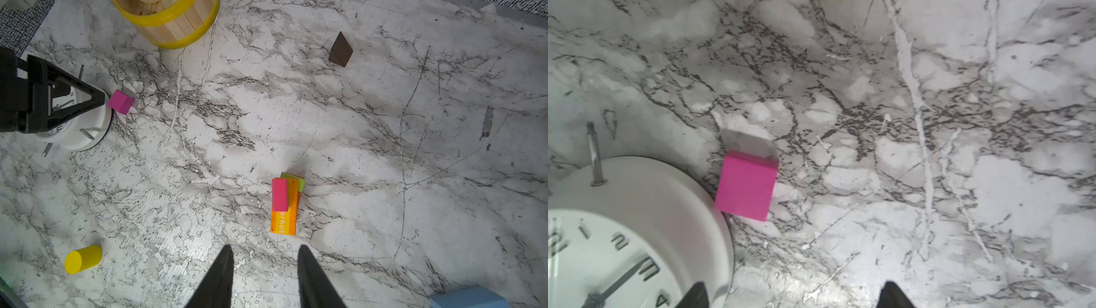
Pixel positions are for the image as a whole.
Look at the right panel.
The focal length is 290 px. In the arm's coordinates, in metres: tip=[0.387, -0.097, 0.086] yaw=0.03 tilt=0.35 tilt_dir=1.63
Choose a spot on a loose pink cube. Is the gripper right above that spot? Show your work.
Loose pink cube: pixel (746, 188)
Going straight down, the gripper lands at: (789, 206)
Gap right in the picture: about -0.023 m
Gap up in the picture: about 0.015 m
Picture right, in the arm's axes = (cos(yaw), sin(yaw)) = (cos(0.03), sin(0.03)) = (1.000, 0.030)
Picture up, in the arm's axes = (-sin(yaw), cos(yaw)) = (-0.030, 1.000)
Move = gap right * picture right + gap up * picture up = -0.023 * (1.000, 0.030) + 0.015 * (-0.030, 1.000) = (-0.023, 0.014) m
Target = tip + move = (0.387, -0.097) + (-0.023, 0.014) = (0.364, -0.083) m
Distance to move = sqrt((-0.023)^2 + 0.014^2) = 0.027 m
Lined up (within 0.02 m)? 0.027 >= 0.02, so no
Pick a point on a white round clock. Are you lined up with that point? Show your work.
White round clock: pixel (587, 273)
Going straight down, the gripper lands at: (789, 206)
Gap right in the picture: about -0.094 m
Gap up in the picture: about -0.015 m
Picture right, in the arm's axes = (cos(yaw), sin(yaw)) = (cos(0.03), sin(0.03)) = (1.000, 0.030)
Picture up, in the arm's axes = (-sin(yaw), cos(yaw)) = (-0.030, 1.000)
Move = gap right * picture right + gap up * picture up = -0.094 * (1.000, 0.030) + (-0.015) * (-0.030, 1.000) = (-0.094, -0.018) m
Target = tip + move = (0.387, -0.097) + (-0.094, -0.018) = (0.293, -0.115) m
Distance to move = sqrt((-0.094)^2 + (-0.018)^2) = 0.096 m
Lined up (within 0.02 m)? 0.096 >= 0.02, so no
